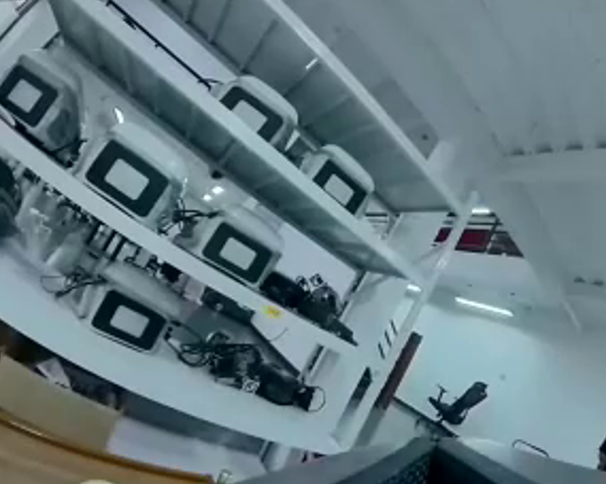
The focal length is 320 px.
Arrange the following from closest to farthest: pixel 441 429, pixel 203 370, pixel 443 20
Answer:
1. pixel 203 370
2. pixel 443 20
3. pixel 441 429

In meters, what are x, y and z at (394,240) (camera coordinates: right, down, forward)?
(0.548, -0.013, 1.937)

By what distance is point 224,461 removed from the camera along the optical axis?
4.909 feet

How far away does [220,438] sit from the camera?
5.356 ft

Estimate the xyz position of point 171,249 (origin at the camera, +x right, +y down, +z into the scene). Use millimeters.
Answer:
(-390, 17, 1003)

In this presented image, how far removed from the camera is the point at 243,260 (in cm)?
127.3

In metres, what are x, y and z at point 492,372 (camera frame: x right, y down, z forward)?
(2.900, 2.104, 4.235)

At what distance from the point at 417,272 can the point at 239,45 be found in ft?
4.292

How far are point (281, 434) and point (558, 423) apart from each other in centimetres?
425.4

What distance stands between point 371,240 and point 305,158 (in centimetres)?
42.2

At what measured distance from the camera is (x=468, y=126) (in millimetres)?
2117

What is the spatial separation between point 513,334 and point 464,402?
56.91 inches

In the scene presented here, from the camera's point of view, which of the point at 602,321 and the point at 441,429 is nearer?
the point at 602,321

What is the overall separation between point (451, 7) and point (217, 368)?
2.285 metres

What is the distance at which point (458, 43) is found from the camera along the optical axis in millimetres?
1772

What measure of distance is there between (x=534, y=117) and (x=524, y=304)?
390.5 centimetres

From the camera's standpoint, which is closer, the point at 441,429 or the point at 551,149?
the point at 551,149

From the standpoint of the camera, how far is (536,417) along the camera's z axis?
3285 millimetres

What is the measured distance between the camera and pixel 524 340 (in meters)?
4.094

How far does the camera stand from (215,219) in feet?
4.055

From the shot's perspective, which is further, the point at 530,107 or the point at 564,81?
the point at 530,107

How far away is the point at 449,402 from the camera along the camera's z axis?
449.0 centimetres

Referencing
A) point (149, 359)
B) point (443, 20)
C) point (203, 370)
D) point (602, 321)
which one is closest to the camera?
point (149, 359)
